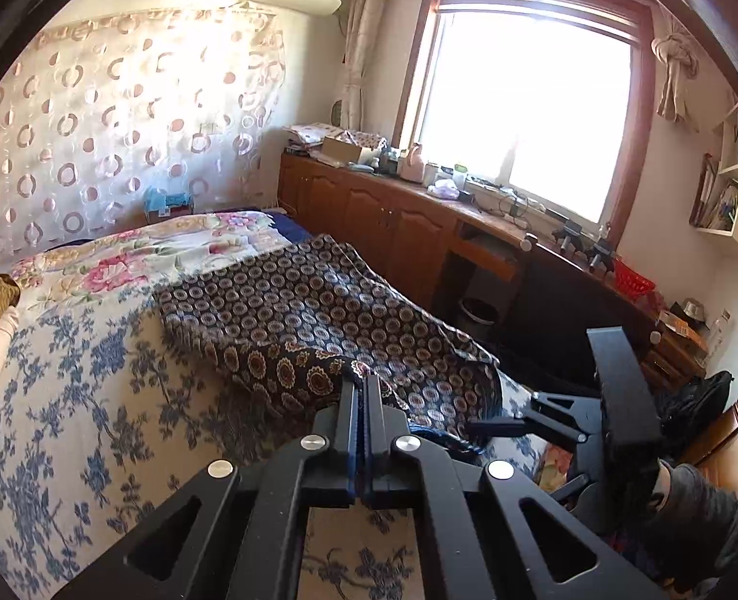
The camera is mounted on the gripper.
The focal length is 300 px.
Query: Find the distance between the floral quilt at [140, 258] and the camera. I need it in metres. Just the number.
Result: 0.822
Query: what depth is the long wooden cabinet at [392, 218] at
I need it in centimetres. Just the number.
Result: 147.6
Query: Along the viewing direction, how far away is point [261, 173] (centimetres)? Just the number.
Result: 189.9
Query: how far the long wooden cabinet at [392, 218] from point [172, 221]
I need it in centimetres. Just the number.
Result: 107.3
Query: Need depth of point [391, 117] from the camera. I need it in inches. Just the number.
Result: 69.6
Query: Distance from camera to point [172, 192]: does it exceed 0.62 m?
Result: yes
